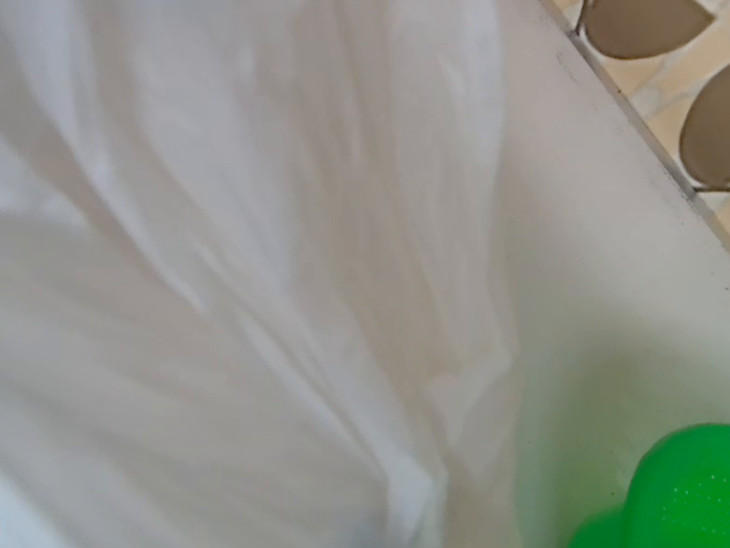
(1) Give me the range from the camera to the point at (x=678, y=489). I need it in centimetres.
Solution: Approximately 33 cm
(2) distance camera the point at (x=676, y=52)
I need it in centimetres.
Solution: Approximately 46 cm
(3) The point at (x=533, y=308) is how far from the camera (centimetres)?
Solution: Approximately 40 cm
